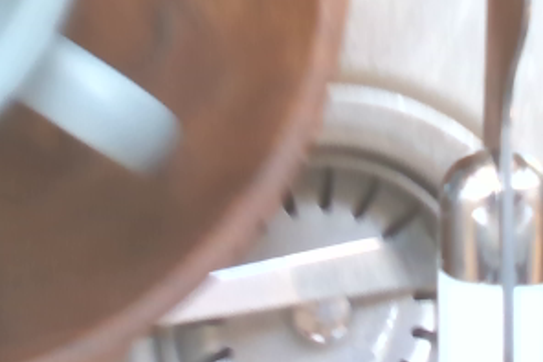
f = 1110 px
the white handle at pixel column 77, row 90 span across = 1.3 cm
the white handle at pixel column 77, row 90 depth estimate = 18.9 cm
